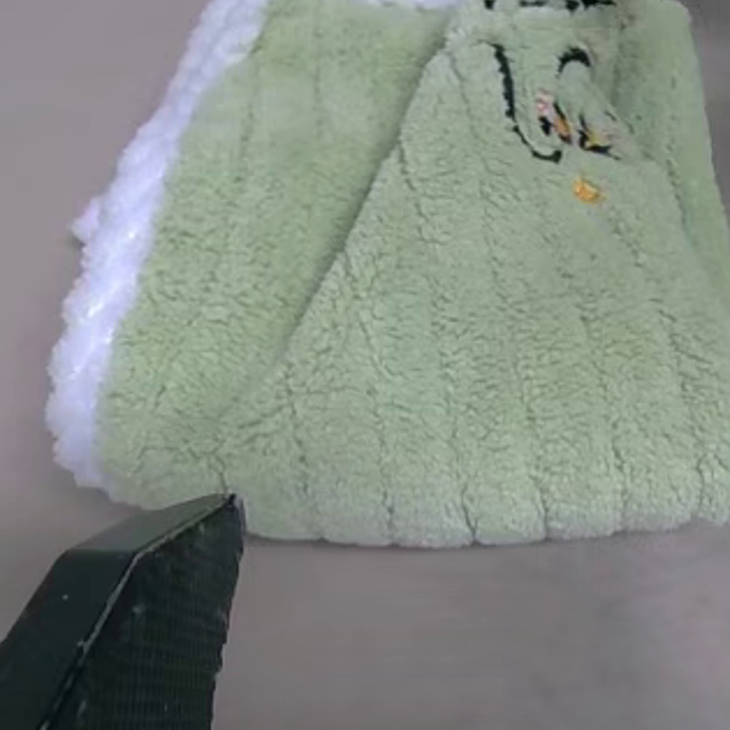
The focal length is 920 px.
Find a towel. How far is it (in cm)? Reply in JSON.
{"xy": [406, 295], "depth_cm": 16.2}
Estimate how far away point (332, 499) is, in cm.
15.3
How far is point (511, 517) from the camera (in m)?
0.154
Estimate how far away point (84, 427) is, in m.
0.156
